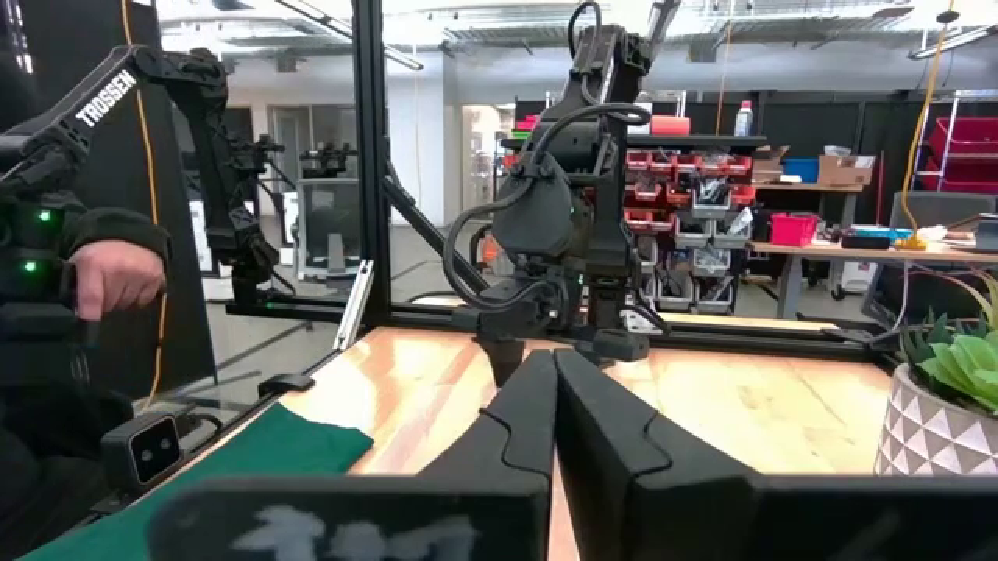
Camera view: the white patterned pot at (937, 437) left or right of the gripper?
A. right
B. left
A.
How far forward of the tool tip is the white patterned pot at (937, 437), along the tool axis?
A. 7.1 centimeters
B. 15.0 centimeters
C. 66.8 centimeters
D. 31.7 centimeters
B.
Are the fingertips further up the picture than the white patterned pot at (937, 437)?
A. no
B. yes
B.
